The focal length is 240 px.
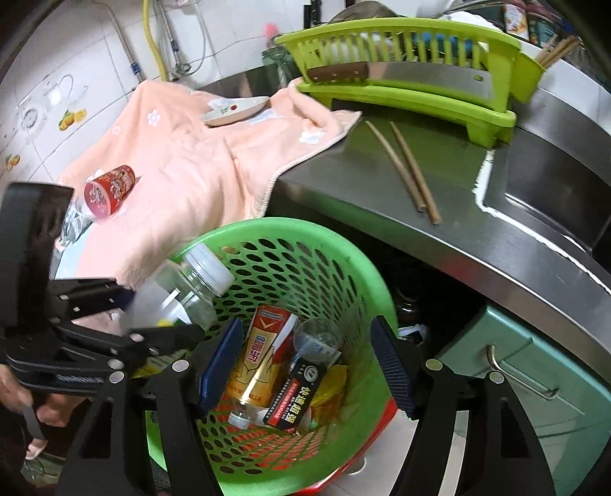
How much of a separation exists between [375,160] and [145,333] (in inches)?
10.49

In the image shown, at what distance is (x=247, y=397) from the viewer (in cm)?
25.4

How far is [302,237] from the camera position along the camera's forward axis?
0.785 feet

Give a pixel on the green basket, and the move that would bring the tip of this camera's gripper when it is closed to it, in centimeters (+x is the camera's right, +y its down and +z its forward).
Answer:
[290,229], offset (-1.6, -6.8, 11.2)

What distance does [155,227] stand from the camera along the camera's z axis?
0.240 meters

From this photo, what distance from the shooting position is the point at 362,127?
12.12 inches

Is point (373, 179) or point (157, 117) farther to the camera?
point (157, 117)

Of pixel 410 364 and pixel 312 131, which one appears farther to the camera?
pixel 312 131

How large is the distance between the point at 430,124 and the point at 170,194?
1.331 feet

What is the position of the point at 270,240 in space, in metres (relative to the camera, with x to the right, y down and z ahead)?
(-0.038, -0.021, 0.262)

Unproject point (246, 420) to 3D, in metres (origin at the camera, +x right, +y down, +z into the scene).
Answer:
(-0.077, 0.210, 0.247)

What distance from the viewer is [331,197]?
213 mm

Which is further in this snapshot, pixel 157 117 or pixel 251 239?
pixel 157 117

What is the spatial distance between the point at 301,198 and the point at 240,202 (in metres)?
0.093

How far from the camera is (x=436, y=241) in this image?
0.515ft

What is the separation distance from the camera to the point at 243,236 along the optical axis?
261 millimetres

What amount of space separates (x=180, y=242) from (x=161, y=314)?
0.152 metres

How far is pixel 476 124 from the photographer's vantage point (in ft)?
0.701
